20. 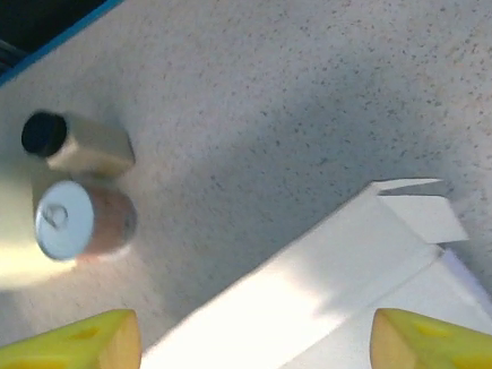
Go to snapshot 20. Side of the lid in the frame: left.
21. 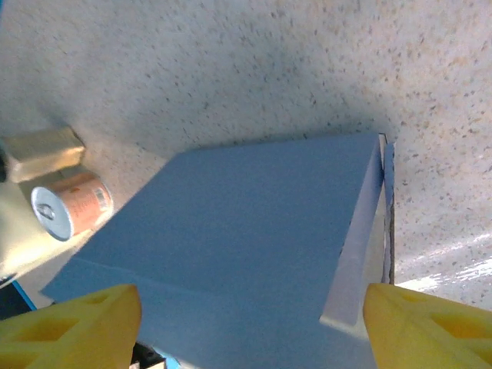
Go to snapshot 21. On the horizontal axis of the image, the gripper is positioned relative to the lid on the right.
